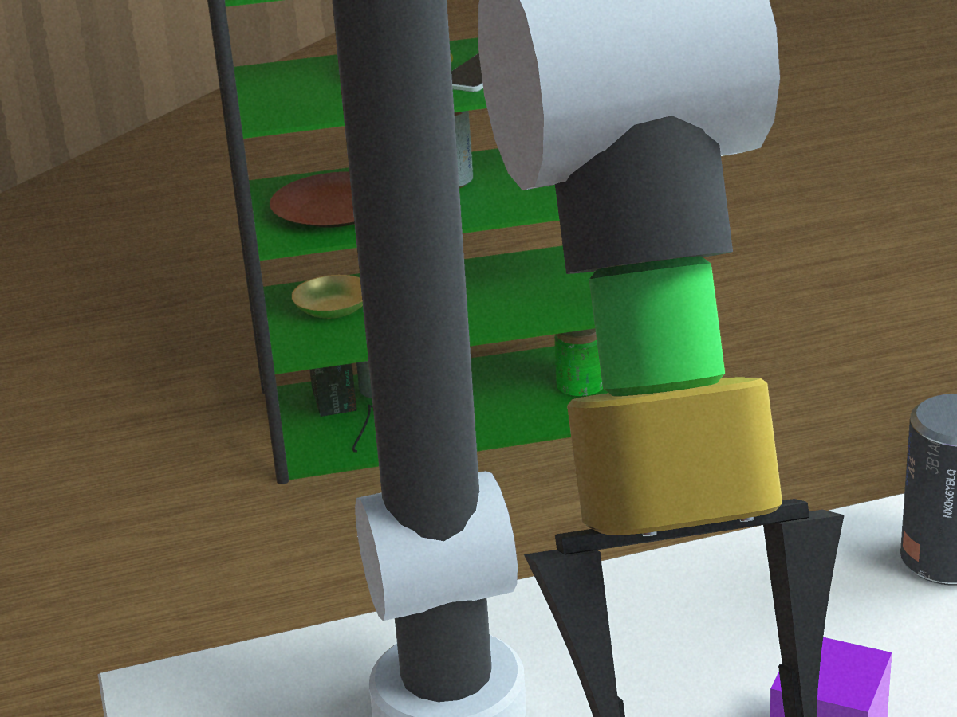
- What distance is the spot at pixel x=313, y=95 from the camera at?
- Depth: 8 ft.
- How far off is the spot at pixel x=463, y=665 from whoever took this picture?
- Roughly 4 ft from the viewpoint.
- is the spot at pixel x=472, y=252 more distant from the lens than the spot at pixel x=482, y=558
- Yes.
